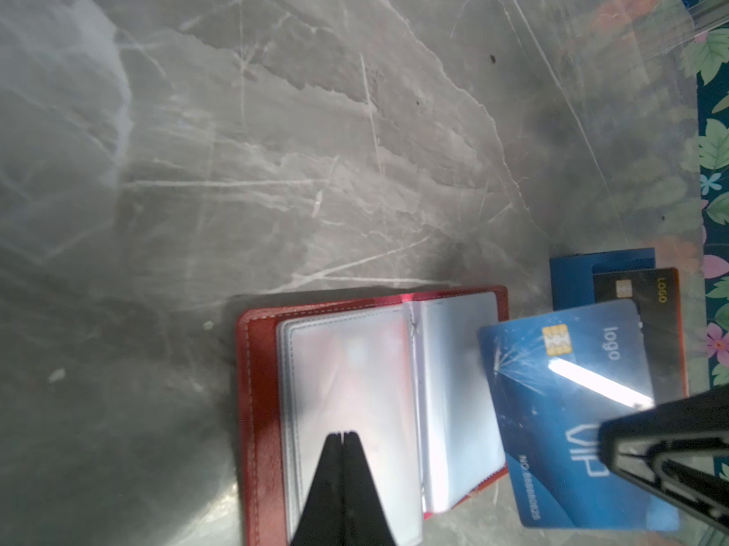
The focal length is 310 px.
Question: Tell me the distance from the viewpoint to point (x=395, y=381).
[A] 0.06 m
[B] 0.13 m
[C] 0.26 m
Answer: B

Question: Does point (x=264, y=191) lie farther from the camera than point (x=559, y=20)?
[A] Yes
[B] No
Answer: B

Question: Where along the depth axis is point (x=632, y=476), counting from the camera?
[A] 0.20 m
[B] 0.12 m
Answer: B

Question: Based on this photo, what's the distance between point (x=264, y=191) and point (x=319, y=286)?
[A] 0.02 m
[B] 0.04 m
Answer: B

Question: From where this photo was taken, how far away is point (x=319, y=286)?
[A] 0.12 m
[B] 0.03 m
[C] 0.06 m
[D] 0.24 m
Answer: A

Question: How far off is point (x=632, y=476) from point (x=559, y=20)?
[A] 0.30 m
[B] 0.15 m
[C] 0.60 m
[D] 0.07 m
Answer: A

